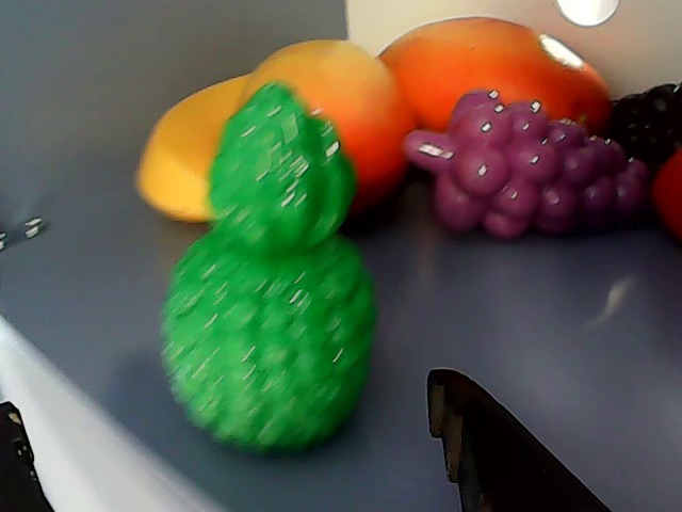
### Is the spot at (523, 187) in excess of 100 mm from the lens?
yes

